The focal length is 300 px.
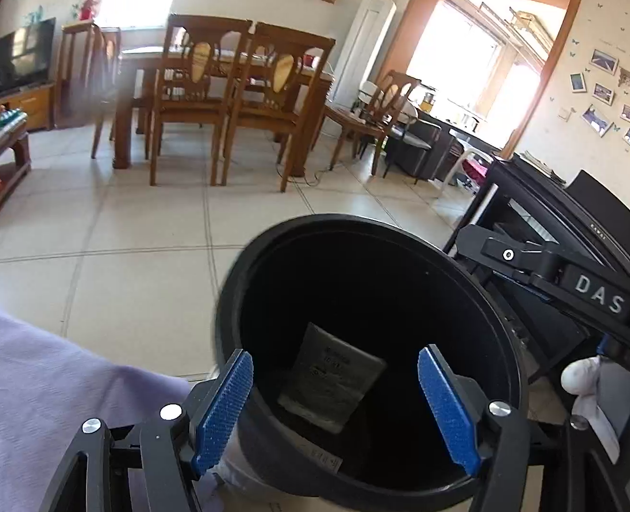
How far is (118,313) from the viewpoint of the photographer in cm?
90.7

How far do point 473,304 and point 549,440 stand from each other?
10.67 inches

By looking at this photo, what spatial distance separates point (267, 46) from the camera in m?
1.269

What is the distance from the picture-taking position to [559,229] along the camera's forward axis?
1046 millimetres

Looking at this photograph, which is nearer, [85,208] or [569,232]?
[569,232]

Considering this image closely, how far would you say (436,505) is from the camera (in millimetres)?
109

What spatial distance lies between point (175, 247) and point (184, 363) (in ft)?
1.930

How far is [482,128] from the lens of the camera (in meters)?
3.626

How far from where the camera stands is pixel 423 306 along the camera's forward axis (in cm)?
34.7

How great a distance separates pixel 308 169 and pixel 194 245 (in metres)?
1.302

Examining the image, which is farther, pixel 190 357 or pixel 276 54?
pixel 276 54

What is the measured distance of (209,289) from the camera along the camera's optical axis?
1.129 meters

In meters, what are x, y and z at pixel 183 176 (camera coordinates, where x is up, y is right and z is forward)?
(0.525, -0.850, 1.744)

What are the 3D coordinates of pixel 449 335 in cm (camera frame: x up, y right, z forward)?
(-9.5, 16.3, 32.6)

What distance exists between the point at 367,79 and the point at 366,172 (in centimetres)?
147.4

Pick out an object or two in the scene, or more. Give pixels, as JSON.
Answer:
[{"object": "grey foil packet", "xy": [333, 382]}, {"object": "black trash bin", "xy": [371, 360]}]

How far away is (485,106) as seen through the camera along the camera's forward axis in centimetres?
377.3

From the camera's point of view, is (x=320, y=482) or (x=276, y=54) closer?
(x=320, y=482)
